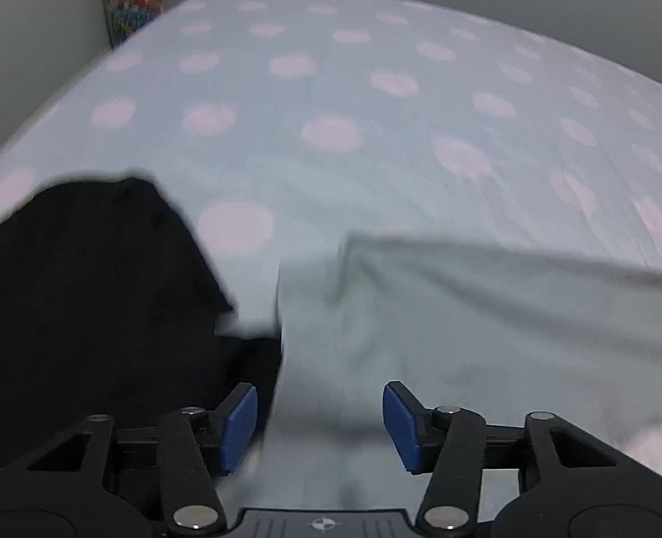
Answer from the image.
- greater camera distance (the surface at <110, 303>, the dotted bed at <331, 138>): dotted bed at <331, 138>
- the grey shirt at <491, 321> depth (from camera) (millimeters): 326
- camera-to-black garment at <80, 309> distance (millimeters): 252
